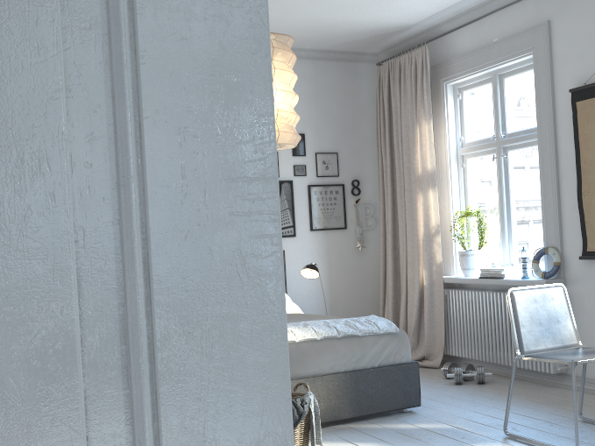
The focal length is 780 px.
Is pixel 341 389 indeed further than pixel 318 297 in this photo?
No

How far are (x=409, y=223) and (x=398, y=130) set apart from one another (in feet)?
2.71

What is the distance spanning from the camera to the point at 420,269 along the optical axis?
6.43m

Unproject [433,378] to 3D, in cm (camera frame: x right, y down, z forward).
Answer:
(105, 120, 595)

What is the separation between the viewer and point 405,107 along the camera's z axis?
661 centimetres

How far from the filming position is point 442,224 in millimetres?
6545

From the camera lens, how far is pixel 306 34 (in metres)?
6.47

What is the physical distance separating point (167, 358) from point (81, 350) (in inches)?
2.8

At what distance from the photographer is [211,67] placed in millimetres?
685

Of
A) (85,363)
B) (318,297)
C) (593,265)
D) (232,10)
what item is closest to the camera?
(85,363)

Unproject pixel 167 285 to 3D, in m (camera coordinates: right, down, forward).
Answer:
(-0.11, 0.05, 0.66)

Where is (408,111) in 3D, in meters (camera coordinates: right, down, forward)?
(0.93, -0.93, 6.52)

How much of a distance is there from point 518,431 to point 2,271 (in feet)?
13.3

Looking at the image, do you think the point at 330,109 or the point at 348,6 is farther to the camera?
the point at 330,109

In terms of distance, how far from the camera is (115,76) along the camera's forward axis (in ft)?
2.14

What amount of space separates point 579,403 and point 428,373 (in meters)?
1.89

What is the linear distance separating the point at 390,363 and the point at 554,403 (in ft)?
3.55

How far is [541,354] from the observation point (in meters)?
4.06

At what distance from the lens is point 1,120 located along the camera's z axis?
611mm

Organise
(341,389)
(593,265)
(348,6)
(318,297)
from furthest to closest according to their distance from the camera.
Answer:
(318,297) > (348,6) > (593,265) > (341,389)

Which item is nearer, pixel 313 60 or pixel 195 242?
pixel 195 242

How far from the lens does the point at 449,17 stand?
6.19m

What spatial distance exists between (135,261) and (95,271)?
3cm
